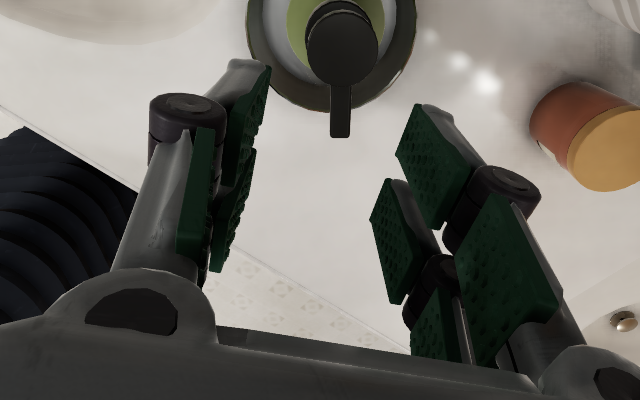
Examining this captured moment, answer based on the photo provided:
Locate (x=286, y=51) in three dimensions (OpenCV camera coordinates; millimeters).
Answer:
(-33, -145, 383)

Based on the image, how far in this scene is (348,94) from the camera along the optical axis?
0.220m

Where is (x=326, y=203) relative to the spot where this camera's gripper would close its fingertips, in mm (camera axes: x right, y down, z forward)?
(6, 13, 351)

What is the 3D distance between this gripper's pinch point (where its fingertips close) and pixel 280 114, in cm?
30.6

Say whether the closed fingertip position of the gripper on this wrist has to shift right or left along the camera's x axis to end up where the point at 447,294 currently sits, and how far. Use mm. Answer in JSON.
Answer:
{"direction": "right", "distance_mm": 31}

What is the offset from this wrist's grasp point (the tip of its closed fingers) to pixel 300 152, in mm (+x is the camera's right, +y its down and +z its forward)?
(-24, -45, 315)

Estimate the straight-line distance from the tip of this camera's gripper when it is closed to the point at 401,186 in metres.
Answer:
0.031

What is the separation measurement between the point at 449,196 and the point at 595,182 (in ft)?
1.125

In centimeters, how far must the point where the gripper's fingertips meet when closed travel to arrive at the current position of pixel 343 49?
10.5

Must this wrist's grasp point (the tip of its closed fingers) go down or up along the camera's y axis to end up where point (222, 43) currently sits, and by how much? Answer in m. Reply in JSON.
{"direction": "up", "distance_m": 0.144}

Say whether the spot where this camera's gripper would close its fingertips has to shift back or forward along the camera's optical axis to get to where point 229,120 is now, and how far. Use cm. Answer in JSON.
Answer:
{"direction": "back", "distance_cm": 4.0}

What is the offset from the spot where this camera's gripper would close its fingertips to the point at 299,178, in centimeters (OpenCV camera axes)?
(-2.6, -1.7, 33.3)

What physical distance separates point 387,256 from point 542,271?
0.068m

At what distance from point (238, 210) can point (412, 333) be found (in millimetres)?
64

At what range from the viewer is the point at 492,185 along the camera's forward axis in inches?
3.50

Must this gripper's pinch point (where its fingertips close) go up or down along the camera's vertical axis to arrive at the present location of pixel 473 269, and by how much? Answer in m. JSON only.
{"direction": "down", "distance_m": 0.023}

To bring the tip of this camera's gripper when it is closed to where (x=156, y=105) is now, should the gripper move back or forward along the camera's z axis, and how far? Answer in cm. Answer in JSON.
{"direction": "back", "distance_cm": 5.0}

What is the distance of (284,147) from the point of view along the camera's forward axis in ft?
1.444

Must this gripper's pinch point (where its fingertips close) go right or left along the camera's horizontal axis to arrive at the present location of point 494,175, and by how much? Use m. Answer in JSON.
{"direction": "right", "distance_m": 0.039}

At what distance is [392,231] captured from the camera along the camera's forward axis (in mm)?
131
